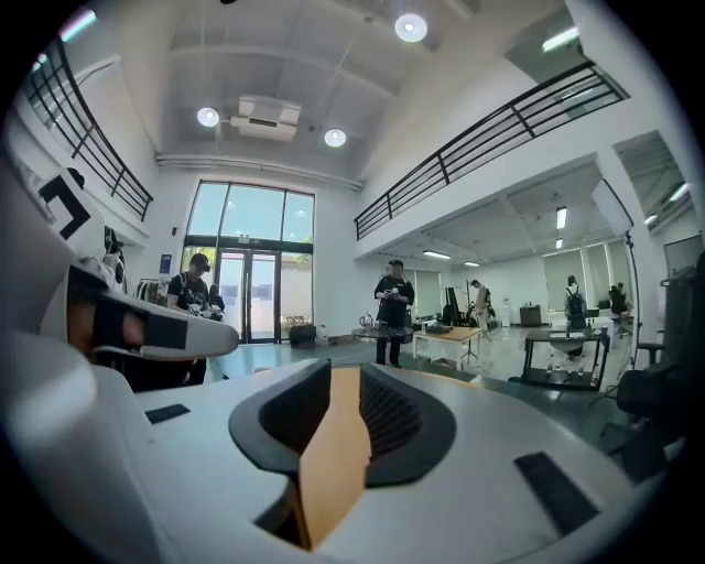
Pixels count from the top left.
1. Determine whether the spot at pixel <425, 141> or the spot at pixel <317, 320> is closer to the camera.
spot at pixel <425, 141>
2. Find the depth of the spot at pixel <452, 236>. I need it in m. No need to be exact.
3.0
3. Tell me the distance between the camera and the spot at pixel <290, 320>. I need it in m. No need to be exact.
3.6
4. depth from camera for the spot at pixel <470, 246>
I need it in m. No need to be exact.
3.5
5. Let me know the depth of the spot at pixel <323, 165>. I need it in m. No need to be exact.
3.9
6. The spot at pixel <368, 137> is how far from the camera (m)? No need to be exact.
3.4
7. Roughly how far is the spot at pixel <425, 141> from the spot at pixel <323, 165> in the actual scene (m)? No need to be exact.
2.7
